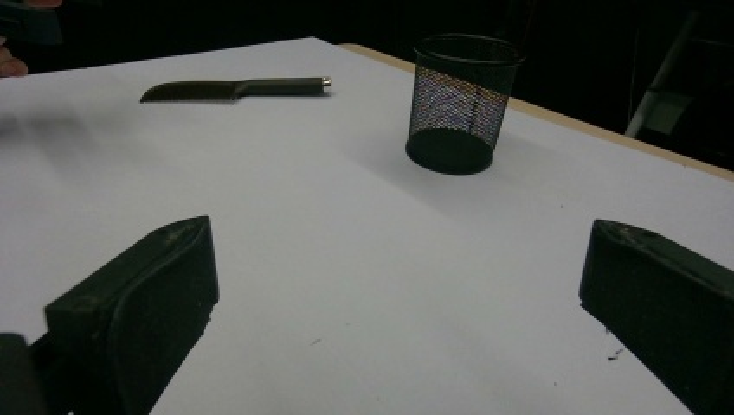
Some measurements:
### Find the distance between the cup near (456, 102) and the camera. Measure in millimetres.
296 millimetres

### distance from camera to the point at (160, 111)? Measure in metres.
0.406 metres

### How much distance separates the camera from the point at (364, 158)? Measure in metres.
0.346 metres

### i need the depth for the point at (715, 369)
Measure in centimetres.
6.2 centimetres

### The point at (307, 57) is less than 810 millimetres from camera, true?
yep

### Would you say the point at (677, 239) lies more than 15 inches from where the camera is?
nope

